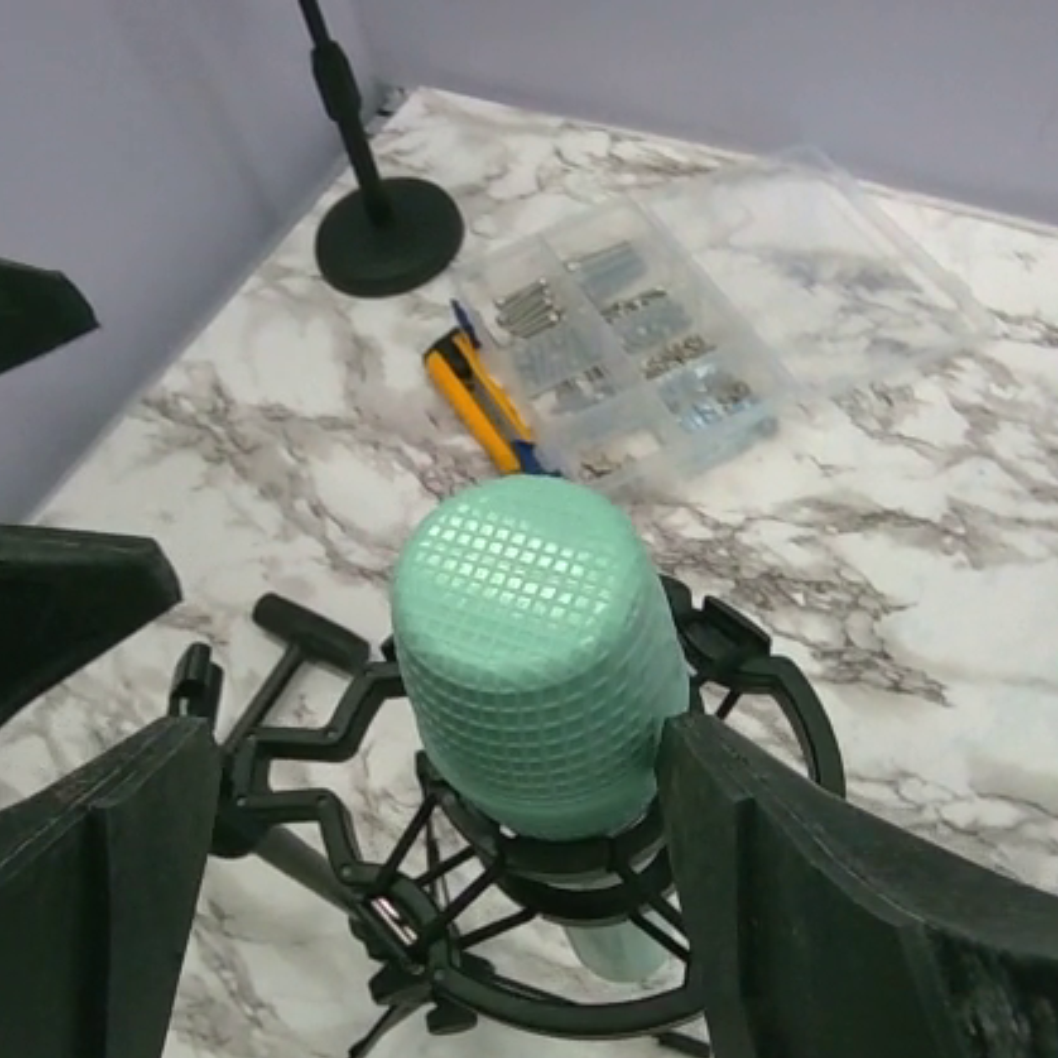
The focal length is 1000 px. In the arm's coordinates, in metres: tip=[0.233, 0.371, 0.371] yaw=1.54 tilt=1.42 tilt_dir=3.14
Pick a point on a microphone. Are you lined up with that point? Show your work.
Microphone: at (539, 655)
Going straight down, the gripper lands at: (435, 742)
Error right in the image ≈ 0.019 m
Error up in the image ≈ 0.002 m
Image right, in the arm's axes = (cos(yaw), sin(yaw)) = (cos(1.54), sin(1.54)) = (0.031, 1.000)
Image up, in the arm's axes = (-sin(yaw), cos(yaw)) = (-1.000, 0.031)
Move = error right × image right + error up × image up = 0.019 × (0.031, 1.000) + 0.002 × (-1.000, 0.031) = (-0.001, 0.019) m
New position = tip + move = (0.233, 0.371) + (-0.001, 0.019) = (0.232, 0.390) m
Length of the move = √((-0.001)² + 0.019²) = 0.019 m
Lined up (within 0.02 m)? 0.019 < 0.02, so yes
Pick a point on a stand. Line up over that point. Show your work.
Stand: at (405, 910)
Going straight down, the gripper lands at: (435, 742)
Error right in the image ≈ -0.018 m
Error up in the image ≈ -0.012 m
Image right, in the arm's axes = (cos(yaw), sin(yaw)) = (cos(1.54), sin(1.54)) = (0.031, 1.000)
Image up, in the arm's axes = (-sin(yaw), cos(yaw)) = (-1.000, 0.031)
Move = error right × image right + error up × image up = -0.018 × (0.031, 1.000) + (-0.012) × (-1.000, 0.031) = (0.011, -0.018) m
New position = tip + move = (0.233, 0.371) + (0.011, -0.018) = (0.244, 0.353) m
Length of the move = √(0.011² + (-0.018)²) = 0.021 m
Already lined up (within 0.02 m)? 0.021 ≥ 0.02, so no
